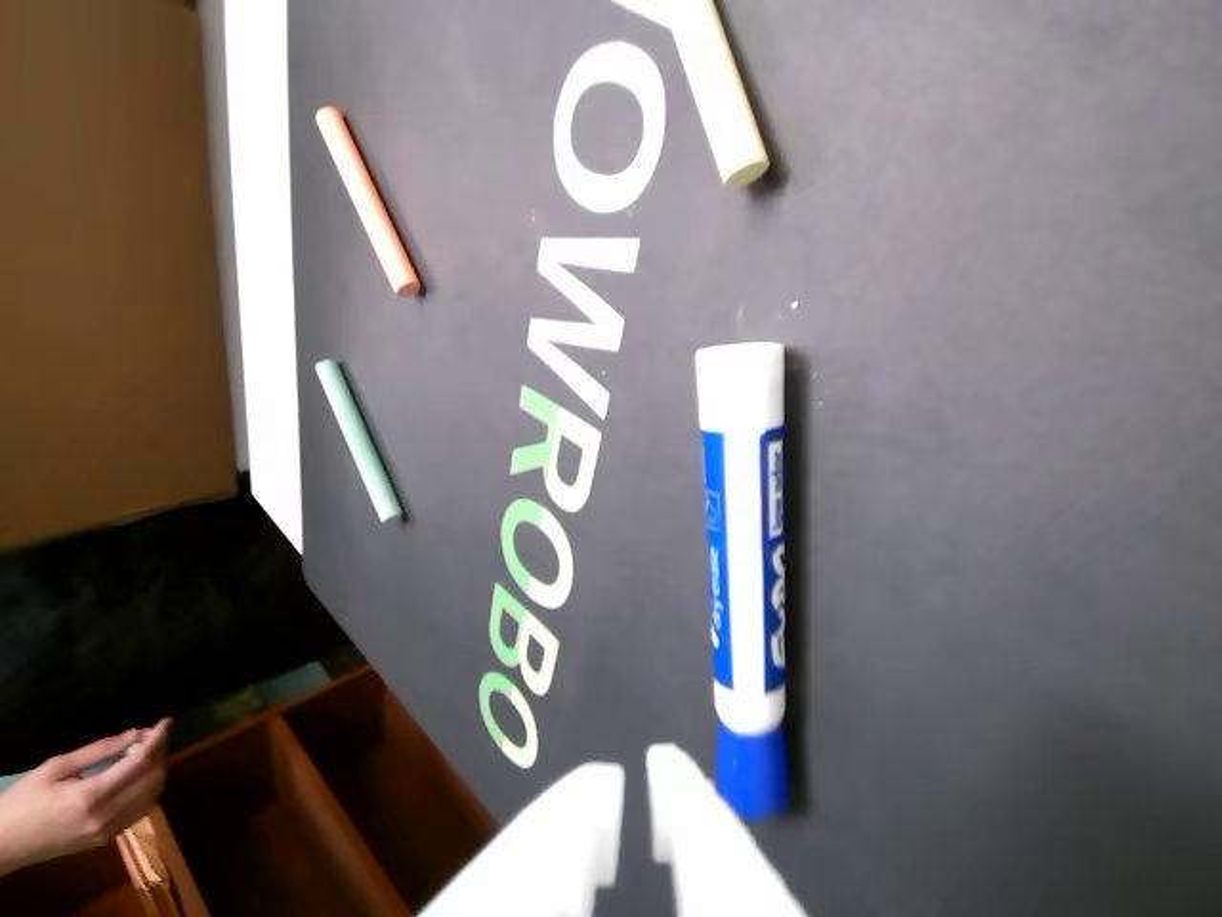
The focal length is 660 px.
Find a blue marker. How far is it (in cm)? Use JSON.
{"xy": [739, 377], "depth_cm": 13.5}
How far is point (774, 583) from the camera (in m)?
0.15
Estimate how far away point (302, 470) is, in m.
0.35
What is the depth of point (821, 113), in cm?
12.8
